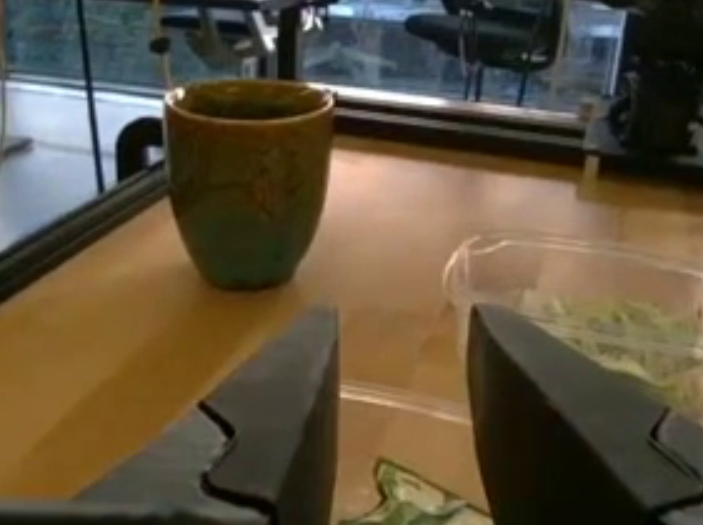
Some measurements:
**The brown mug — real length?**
0.133 metres

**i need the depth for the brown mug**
0.441 metres

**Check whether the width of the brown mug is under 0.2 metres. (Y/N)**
Y

